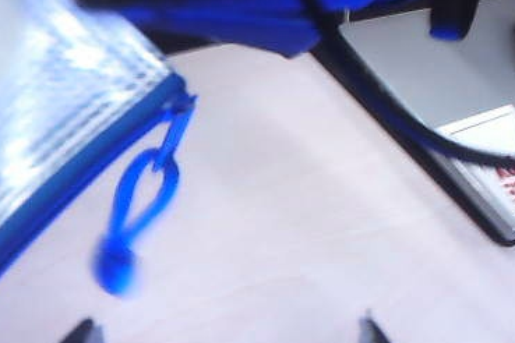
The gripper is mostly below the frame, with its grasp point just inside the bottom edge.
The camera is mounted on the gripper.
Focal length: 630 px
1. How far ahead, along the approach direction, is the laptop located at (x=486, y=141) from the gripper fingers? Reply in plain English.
Measured along the approach axis, the fingertips are short of the laptop located at (x=486, y=141) by 35.1 centimetres.
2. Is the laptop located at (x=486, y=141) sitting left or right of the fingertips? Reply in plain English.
In this image, the laptop located at (x=486, y=141) sits on the gripper's right.
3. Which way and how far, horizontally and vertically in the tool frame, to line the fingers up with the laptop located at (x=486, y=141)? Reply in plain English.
To line the gripper up with the laptop located at (x=486, y=141) in its own frame, it should move 16.0 centimetres to the right and 19.9 centimetres down.
